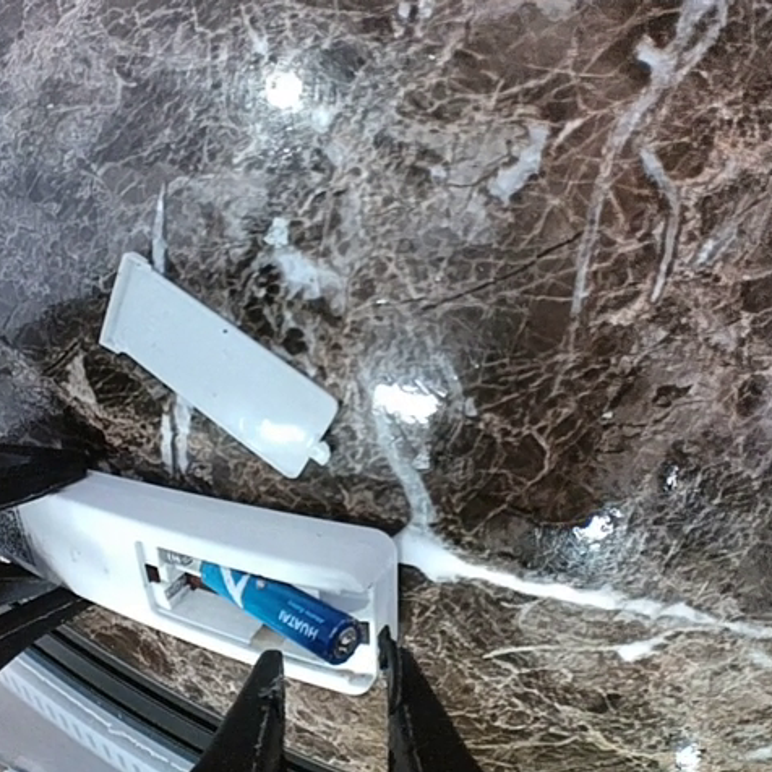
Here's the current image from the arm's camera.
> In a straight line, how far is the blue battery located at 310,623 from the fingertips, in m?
Around 0.013 m
